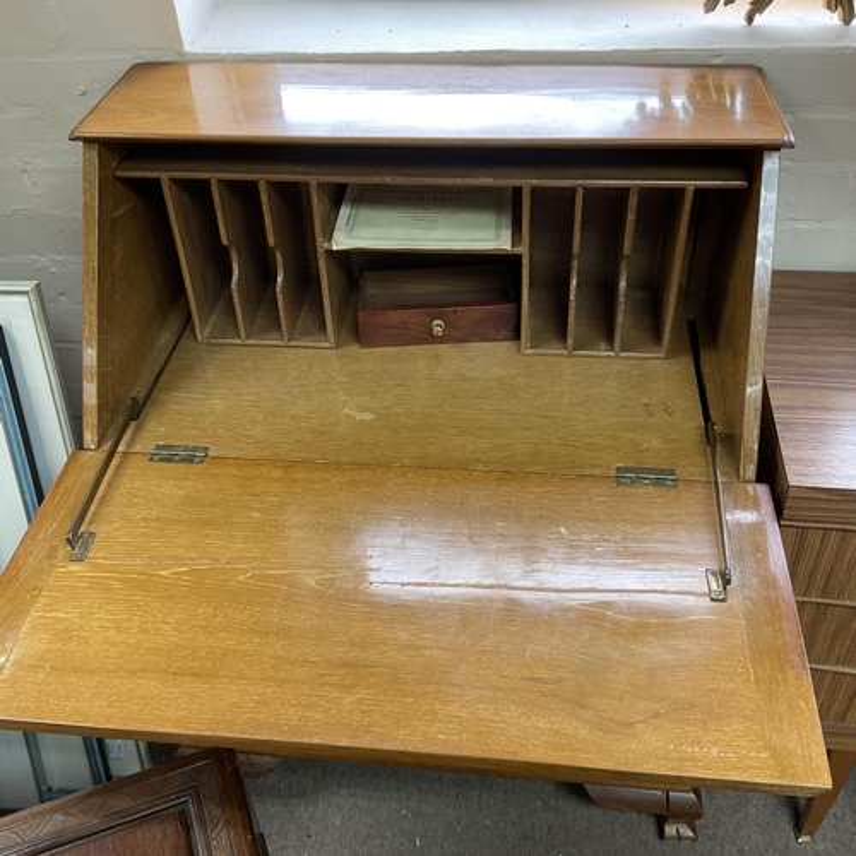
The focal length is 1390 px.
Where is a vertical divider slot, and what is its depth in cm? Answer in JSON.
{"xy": [673, 262], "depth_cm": 156.4}
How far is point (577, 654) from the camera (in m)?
1.325
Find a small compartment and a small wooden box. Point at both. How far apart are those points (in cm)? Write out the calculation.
Small compartment: pixel (427, 219), depth ≈ 162.1 cm
Small wooden box: pixel (437, 307), depth ≈ 166.0 cm
Gap across the image ≈ 9.9 cm
Depth gap = 166.0 − 162.1 = 3.9 cm
Distance = √(gap across the image² + depth gap²) = √(9.9² + 3.9²) = 10.6 cm
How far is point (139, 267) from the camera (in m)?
1.628
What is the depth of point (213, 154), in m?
1.564
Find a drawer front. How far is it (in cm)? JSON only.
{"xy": [437, 324], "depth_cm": 166.5}
